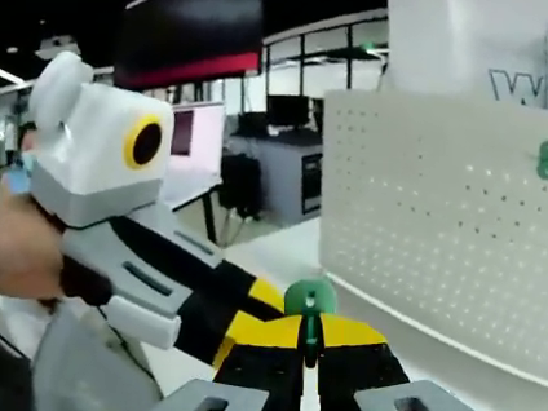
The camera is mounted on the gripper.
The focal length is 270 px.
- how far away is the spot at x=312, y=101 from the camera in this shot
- 394.0 cm
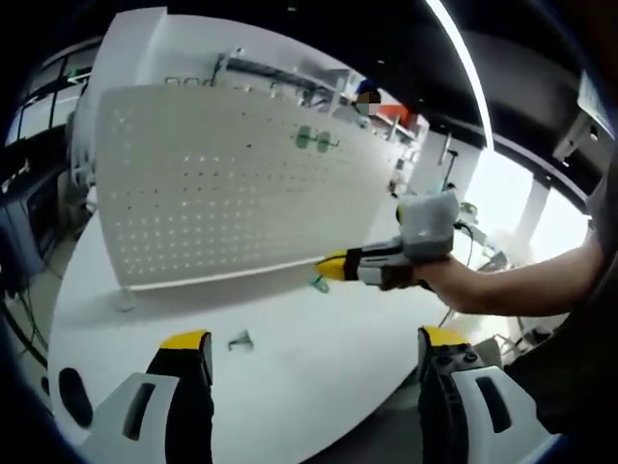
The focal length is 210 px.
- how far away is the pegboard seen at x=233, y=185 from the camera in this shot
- 32.8 cm
